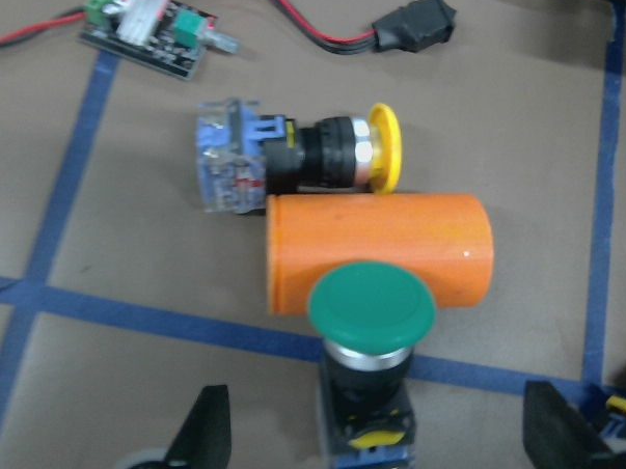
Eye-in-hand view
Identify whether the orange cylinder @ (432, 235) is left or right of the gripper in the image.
right
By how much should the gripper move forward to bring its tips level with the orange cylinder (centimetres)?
~2.2 cm
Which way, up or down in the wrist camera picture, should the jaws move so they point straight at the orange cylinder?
up
